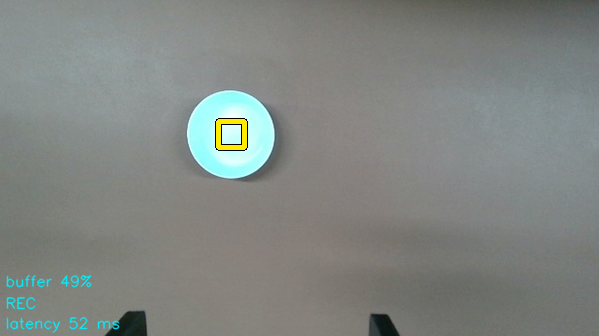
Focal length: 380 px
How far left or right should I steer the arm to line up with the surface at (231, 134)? left: 66 mm
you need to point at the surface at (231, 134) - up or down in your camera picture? up
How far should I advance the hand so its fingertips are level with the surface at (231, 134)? approx. 409 mm
